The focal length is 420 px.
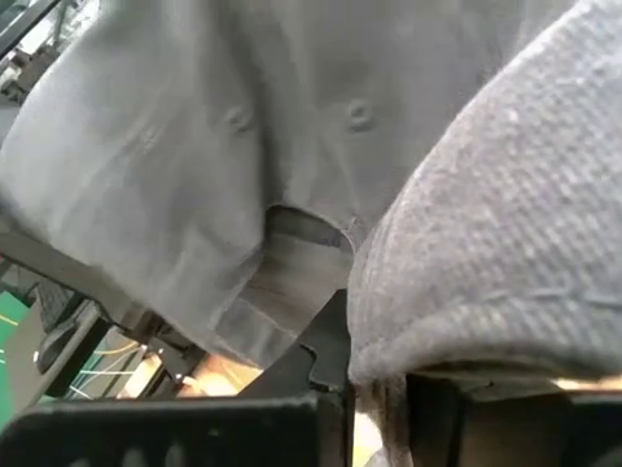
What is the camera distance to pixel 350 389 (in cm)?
6.6

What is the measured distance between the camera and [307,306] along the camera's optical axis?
6.56 inches

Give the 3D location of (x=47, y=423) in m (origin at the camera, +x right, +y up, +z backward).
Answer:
(-0.022, -0.016, -0.036)

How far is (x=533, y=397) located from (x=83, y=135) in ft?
0.542

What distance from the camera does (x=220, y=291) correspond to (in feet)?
0.545

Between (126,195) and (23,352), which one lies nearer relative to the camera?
(126,195)

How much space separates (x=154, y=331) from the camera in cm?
67.0

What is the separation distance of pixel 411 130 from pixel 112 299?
0.583 m

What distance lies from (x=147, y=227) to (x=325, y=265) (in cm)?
7.0

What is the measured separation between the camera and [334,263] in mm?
165

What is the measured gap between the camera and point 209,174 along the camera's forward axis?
0.163 m

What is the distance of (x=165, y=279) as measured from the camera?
0.164m

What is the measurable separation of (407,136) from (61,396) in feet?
3.567

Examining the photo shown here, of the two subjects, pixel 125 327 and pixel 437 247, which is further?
pixel 125 327

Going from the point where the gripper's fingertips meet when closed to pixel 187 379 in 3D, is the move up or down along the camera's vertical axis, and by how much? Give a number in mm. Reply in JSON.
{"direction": "down", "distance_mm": 212}

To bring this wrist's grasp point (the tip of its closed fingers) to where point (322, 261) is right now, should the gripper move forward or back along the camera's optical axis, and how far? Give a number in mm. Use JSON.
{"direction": "forward", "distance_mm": 59}

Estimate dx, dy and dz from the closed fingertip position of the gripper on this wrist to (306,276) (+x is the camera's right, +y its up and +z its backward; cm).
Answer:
(-1.9, 0.2, -6.0)

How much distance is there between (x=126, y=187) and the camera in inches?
6.34

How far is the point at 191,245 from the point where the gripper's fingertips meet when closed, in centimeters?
8.8

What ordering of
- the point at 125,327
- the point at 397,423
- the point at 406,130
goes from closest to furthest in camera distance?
the point at 397,423, the point at 406,130, the point at 125,327

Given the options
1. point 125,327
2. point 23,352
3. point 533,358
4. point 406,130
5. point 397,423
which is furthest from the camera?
point 23,352

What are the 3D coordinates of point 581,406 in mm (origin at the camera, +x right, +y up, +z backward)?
(23, -15, -34)

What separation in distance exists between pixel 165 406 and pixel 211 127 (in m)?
0.136

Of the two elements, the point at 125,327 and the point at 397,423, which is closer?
the point at 397,423

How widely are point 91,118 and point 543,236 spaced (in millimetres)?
156

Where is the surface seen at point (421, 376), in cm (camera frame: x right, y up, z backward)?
(2.0, -2.5, -7.3)

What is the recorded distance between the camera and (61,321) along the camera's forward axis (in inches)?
41.79
